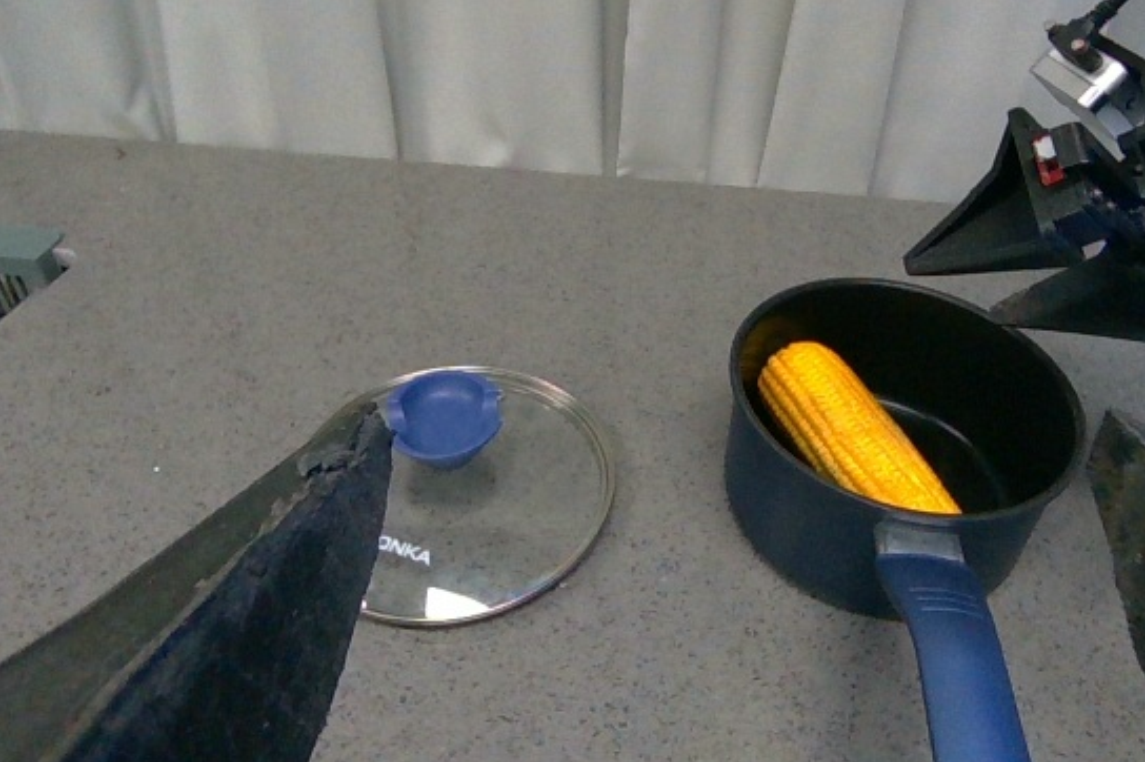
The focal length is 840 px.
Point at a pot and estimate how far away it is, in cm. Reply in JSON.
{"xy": [967, 384], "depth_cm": 46.2}
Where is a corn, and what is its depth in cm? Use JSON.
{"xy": [817, 398], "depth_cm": 42.7}
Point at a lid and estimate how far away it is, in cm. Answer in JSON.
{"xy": [499, 499], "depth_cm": 42.8}
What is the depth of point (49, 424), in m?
0.459
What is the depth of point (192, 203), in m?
0.662
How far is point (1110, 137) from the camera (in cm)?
35.0
